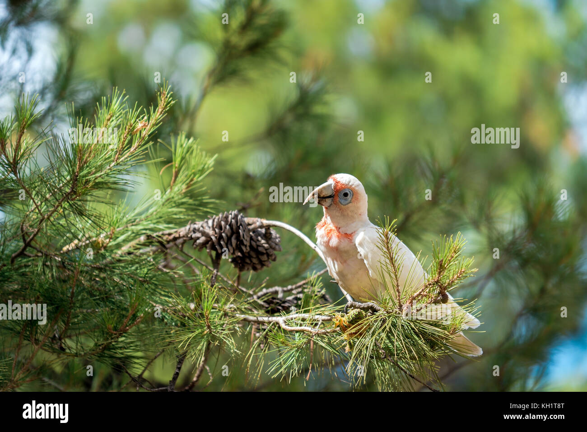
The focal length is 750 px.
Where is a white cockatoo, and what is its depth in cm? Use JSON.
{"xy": [365, 254], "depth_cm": 107.8}
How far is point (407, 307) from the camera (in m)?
0.910
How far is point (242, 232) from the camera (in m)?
1.062
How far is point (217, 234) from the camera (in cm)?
105.9
